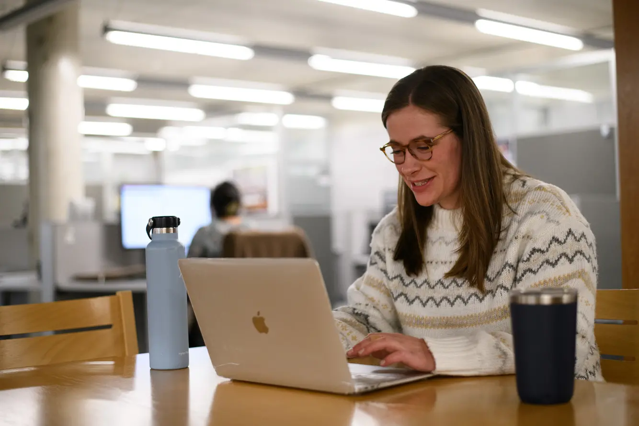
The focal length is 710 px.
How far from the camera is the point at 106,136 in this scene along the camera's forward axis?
13.5 m

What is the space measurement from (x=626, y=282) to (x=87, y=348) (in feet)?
5.44

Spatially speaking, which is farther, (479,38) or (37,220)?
(479,38)

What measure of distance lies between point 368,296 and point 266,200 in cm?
1073

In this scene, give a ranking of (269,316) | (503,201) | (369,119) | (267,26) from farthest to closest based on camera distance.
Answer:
(369,119), (267,26), (503,201), (269,316)

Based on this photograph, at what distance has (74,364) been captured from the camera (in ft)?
3.83

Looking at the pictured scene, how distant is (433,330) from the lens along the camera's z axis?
1.27 meters

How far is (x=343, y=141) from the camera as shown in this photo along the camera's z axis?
13.2m

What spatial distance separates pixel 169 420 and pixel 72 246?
10.9 feet

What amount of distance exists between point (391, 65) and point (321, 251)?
3.15 metres

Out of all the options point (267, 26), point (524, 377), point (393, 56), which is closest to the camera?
point (524, 377)

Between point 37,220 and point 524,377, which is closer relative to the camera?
point 524,377

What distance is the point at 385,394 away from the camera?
83cm

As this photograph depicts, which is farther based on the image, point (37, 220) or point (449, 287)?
point (37, 220)

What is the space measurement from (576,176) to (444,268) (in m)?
3.17

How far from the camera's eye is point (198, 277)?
948mm

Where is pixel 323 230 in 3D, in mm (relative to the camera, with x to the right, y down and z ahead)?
(33, 140, 5785)

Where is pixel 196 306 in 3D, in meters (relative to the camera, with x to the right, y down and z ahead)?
(-0.17, 0.13, 0.98)

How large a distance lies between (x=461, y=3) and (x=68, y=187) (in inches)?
157

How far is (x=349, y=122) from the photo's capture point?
12.9 metres

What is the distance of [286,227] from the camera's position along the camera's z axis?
5566 mm

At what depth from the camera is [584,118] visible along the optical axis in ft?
36.5

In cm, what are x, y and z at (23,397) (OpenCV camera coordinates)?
(-38, 24, 92)
